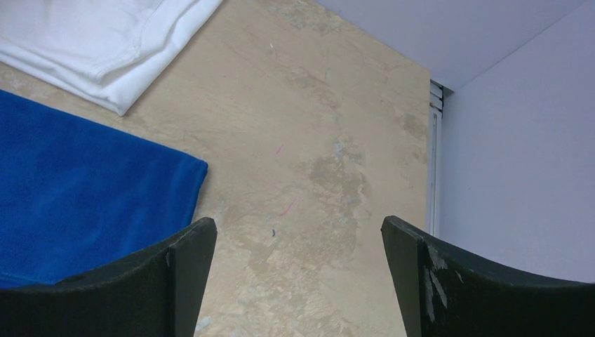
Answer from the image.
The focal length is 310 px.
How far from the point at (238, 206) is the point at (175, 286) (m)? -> Roughly 0.225 m
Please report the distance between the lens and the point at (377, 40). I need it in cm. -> Roughly 53.8 cm
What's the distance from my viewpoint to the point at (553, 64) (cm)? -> Roughly 42.0 cm
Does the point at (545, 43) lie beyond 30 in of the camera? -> No
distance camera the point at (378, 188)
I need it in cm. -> Roughly 41.3 cm
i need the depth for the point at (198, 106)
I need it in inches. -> Roughly 13.6 in
